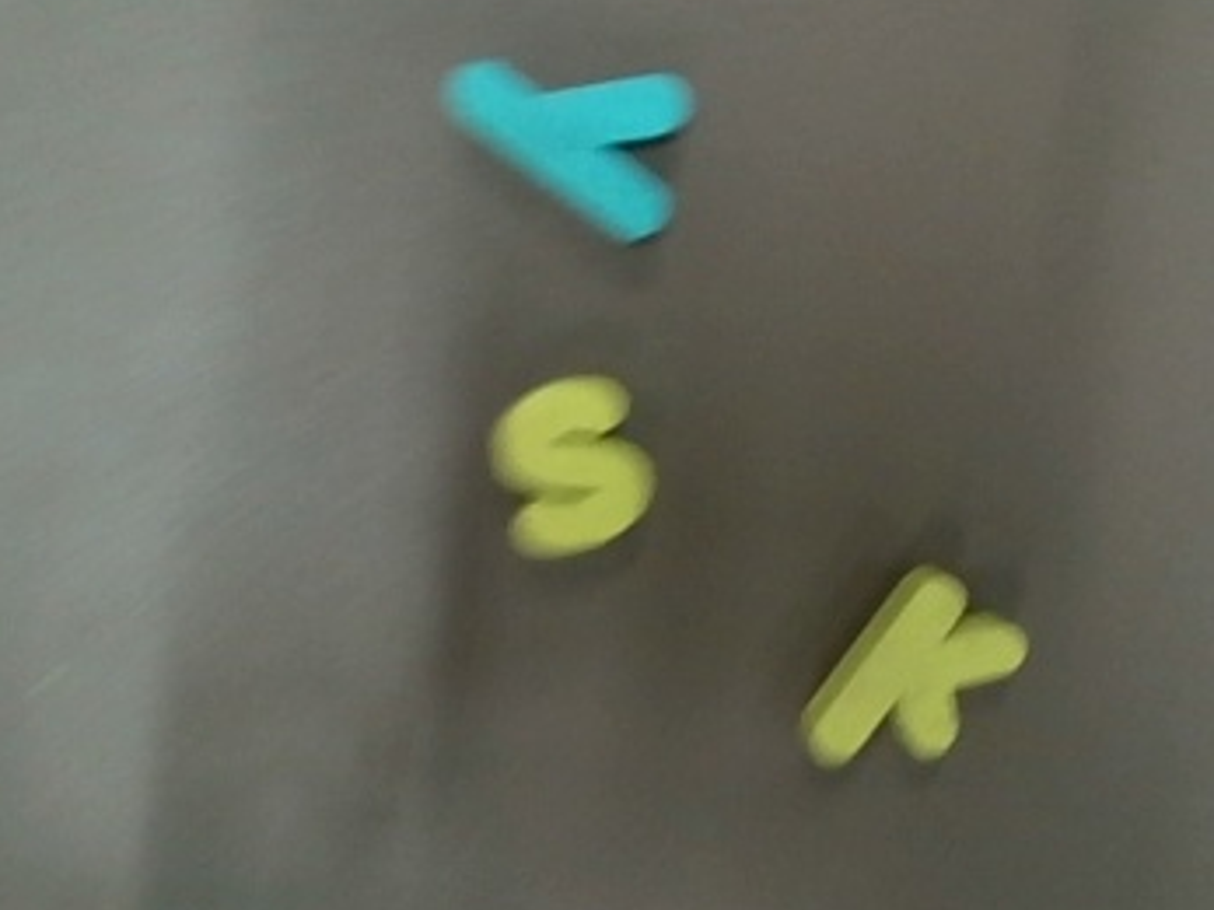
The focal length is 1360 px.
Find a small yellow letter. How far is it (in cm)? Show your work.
Pixel: (589, 484)
Edges: (550, 381), (593, 547)
Apparent span = sqrt((593 - 550)^2 + (547 - 381)^2) = 171 px
Physical span: about 2.5 cm
Distance from the camera = focal length * physical span / apparent span = 1360 * 2.5 / 171 = 19.9 cm
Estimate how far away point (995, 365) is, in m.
0.22
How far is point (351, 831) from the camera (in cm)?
20.3
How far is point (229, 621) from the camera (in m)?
0.20
